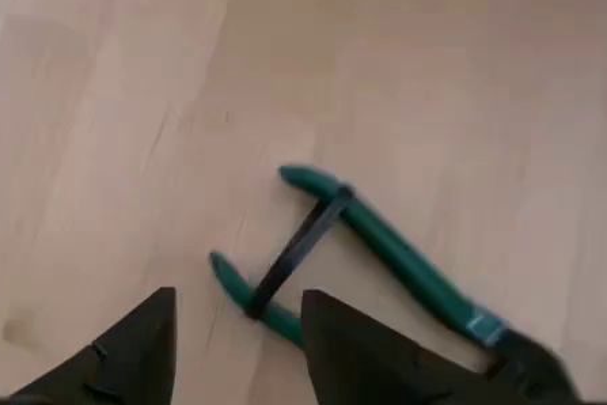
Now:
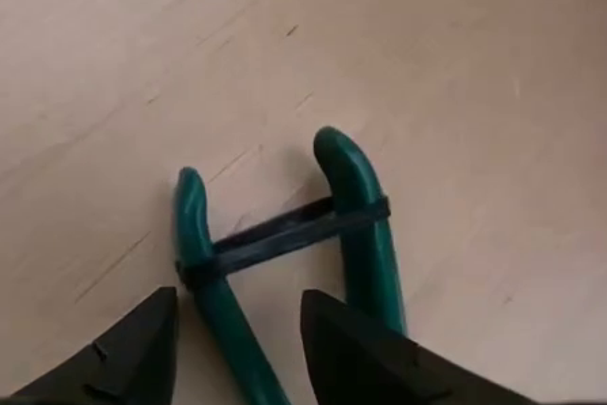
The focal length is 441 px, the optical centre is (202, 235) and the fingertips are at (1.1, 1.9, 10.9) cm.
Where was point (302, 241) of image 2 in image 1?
[308, 245]
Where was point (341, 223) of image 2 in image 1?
[323, 219]
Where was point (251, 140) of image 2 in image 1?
[243, 201]
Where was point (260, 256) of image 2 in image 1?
[283, 271]
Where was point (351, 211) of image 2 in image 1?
[327, 206]
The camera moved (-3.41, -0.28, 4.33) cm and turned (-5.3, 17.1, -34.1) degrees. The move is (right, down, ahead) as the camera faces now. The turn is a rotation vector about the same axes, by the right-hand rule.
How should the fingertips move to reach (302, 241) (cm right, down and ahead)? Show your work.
Match in image 1: (308, 245)
Lens distortion: small
Without the rotation = (308, 245) rotated by (5.3, -17.1, 34.1) degrees = (170, 225)
Disparity in x = 170 - 302 = -132 px
Pixels from centre = 170 - 202 = -32 px
Depth = (focal length * move right - pixels from centre * move ahead) / disparity = (441 * (-3.41) - (-32) * 4.33) / (-132) = (-1503.81 - (-138.56)) / (-132) = -1365.25 / (-132) = 10.3 cm
Right of the camera = (x - centre x) * depth / focal length = (302 - 202) * 10.3 / 441 = 2.3 cm
Down from the camera = (y - centre y) * depth / focal length = (241 - 235) * 10.3 / 441 = 0.1 cm
Offset = (right, down, depth) - fingertips = (2.3, 0.1, 10.3) - (1.1, 1.9, 10.9) = (1.2, -1.8, -0.6) cm
If I closed now, would that point be between the fingertips? no
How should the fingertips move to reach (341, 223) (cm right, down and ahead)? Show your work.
Match in image 1: (323, 219)
Lens distortion: small
Without the rotation = (323, 219) rotated by (5.3, -17.1, 34.1) degrees = (196, 212)
Disparity in x = 196 - 341 = -145 px
Pixels from centre = 196 - 202 = -6 px
Depth = (focal length * move right - pixels from centre * move ahead) / disparity = (441 * (-3.41) - (-6) * 4.33) / (-145) = (-1503.81 - (-25.98)) / (-145) = -1477.83 / (-145) = 10.2 cm
Right of the camera = (x - centre x) * depth / focal length = (341 - 202) * 10.2 / 441 = 3.2 cm
Down from the camera = (y - centre y) * depth / focal length = (223 - 235) * 10.2 / 441 = -0.3 cm
Offset = (right, down, depth) - fingertips = (3.2, -0.3, 10.2) - (1.1, 1.9, 10.9) = (2.1, -2.2, -0.7) cm
If I closed now, would that point be between the fingertips? no
